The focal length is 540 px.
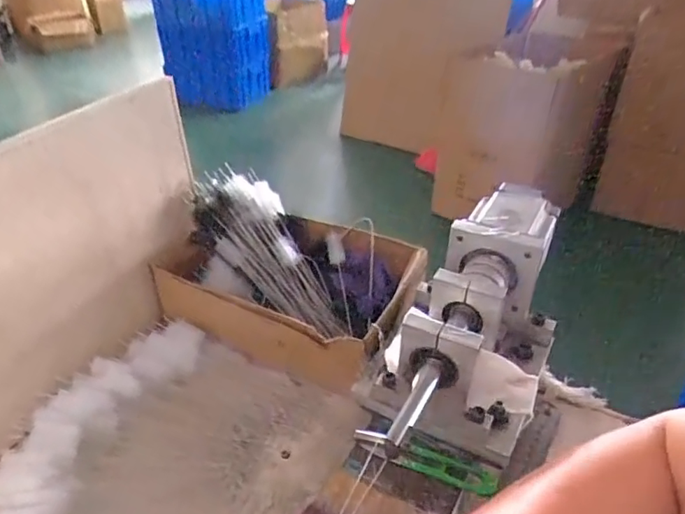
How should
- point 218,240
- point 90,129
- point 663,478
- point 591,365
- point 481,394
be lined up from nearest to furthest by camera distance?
1. point 663,478
2. point 481,394
3. point 90,129
4. point 218,240
5. point 591,365

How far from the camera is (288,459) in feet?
1.728

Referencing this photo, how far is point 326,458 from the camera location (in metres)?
0.529

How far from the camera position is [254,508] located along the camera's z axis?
0.479m

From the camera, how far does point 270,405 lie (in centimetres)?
56.7

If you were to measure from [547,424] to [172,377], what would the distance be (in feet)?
1.301

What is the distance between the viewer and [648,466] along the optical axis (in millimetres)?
323

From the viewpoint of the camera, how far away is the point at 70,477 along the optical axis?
45.2 cm

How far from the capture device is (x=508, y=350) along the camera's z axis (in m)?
0.556

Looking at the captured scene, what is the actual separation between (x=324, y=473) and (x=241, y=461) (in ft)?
0.269

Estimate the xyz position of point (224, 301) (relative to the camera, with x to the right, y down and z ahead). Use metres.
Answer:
(-0.130, 0.049, 0.590)

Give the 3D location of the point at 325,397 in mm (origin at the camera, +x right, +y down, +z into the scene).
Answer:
(-19, 157, 594)

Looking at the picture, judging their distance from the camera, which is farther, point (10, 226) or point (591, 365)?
point (591, 365)

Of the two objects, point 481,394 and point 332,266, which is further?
point 332,266

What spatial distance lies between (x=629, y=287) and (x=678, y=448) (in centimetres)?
168.0

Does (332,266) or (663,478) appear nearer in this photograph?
(663,478)

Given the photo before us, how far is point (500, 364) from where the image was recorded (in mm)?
473

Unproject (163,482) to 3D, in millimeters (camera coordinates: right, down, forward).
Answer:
(-163, 205, 475)

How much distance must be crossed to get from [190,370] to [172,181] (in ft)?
0.758

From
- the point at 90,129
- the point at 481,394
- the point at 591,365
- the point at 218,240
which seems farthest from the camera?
the point at 591,365

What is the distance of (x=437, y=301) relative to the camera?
0.483 metres

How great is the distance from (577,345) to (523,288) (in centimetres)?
154.4

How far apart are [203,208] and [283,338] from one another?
0.653 feet
